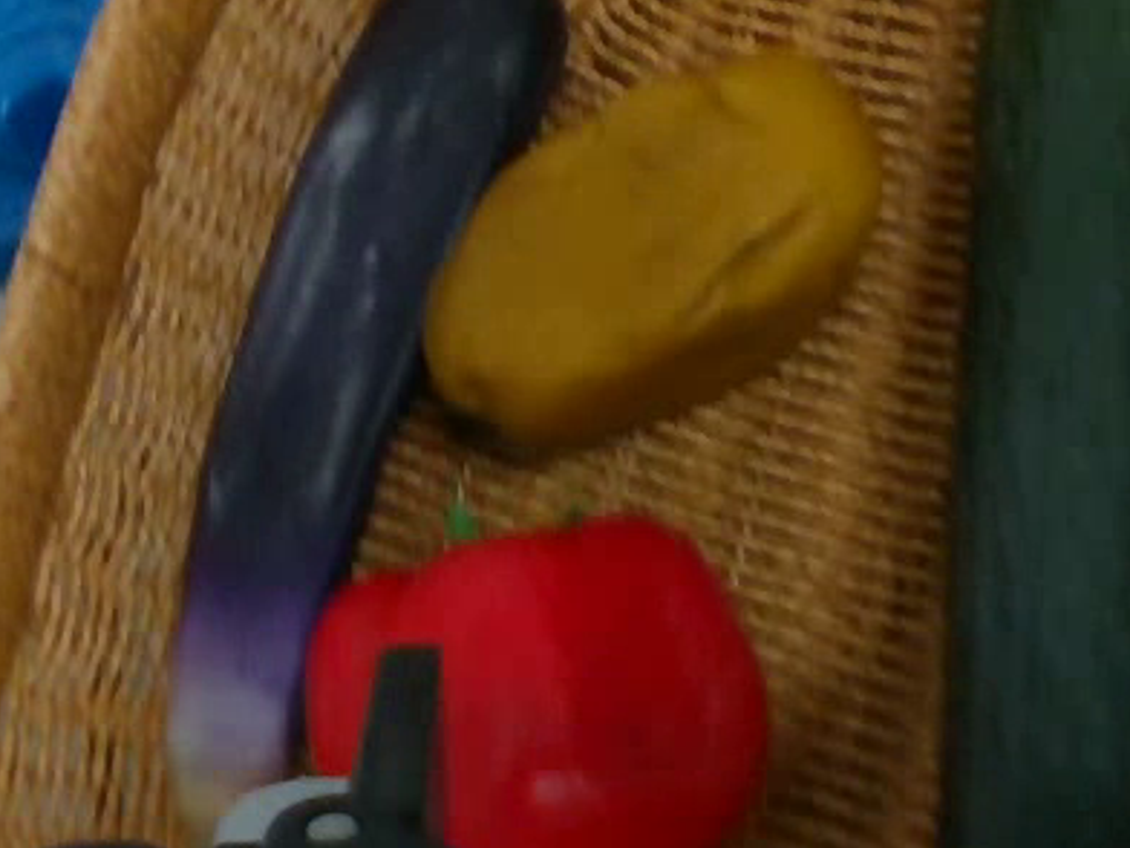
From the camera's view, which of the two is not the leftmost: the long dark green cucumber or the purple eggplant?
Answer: the long dark green cucumber
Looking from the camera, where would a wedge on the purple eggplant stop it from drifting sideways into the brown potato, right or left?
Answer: right
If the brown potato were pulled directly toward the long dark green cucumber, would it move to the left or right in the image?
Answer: right
